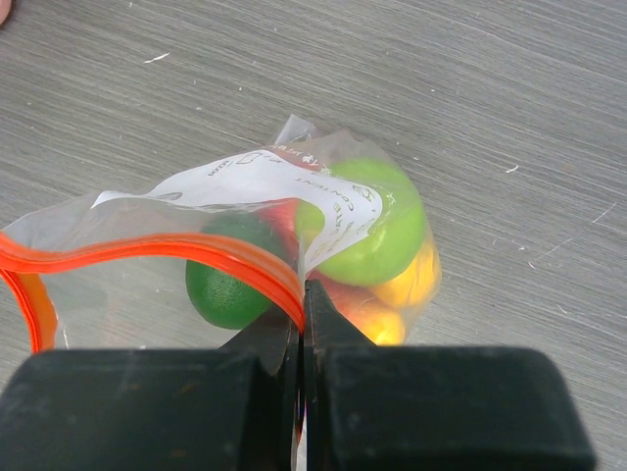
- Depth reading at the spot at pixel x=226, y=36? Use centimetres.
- 35.0 centimeters.
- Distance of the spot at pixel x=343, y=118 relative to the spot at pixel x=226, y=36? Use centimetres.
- 13.1 centimeters.
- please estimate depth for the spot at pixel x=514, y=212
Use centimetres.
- 34.5 centimeters.
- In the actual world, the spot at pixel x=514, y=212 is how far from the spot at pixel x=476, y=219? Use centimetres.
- 3.5 centimeters.
